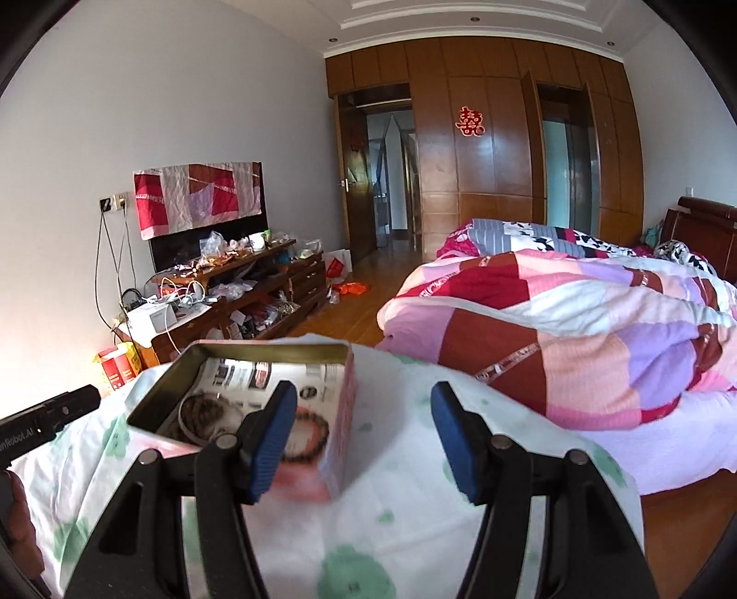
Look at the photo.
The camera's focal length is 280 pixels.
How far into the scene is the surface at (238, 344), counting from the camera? 30.3 centimeters
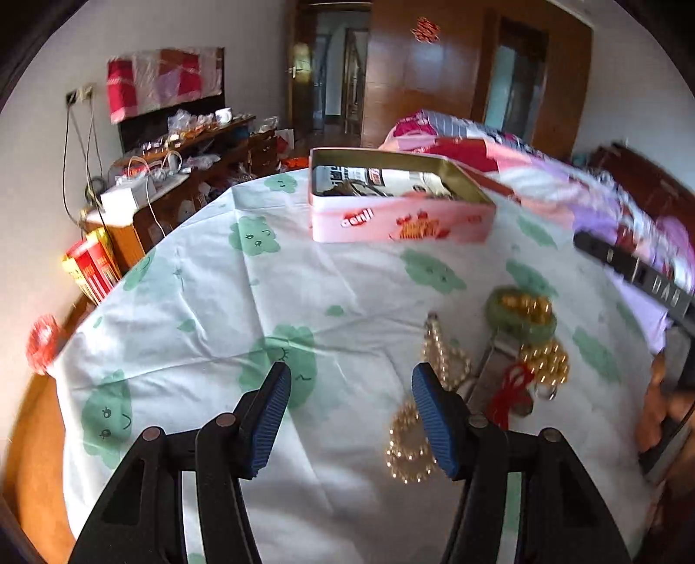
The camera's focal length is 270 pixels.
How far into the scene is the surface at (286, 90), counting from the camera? 227.5 centimeters
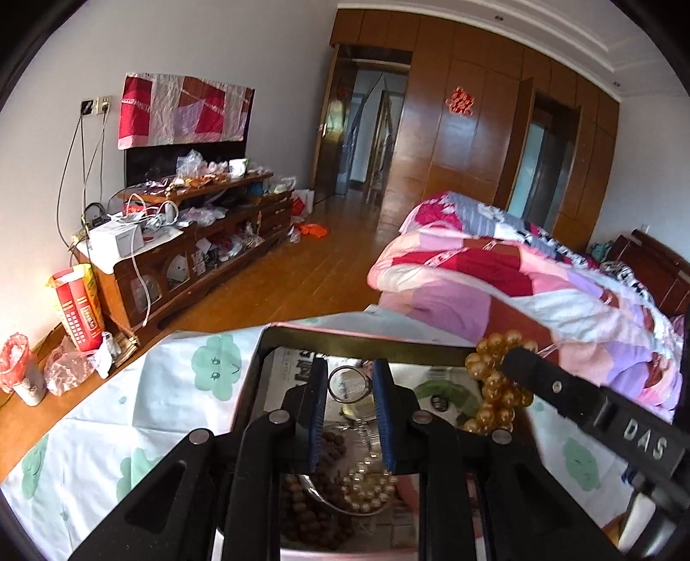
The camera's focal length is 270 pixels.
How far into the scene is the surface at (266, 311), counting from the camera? 124.6 centimeters
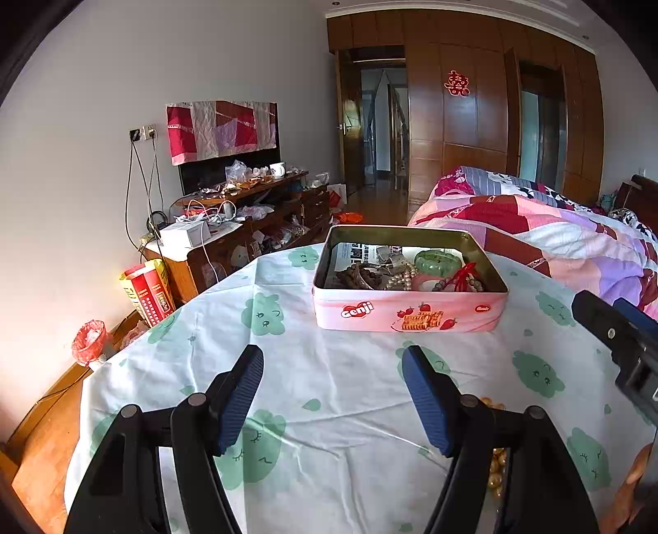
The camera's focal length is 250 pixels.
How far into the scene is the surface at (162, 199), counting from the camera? 114.8 centimeters
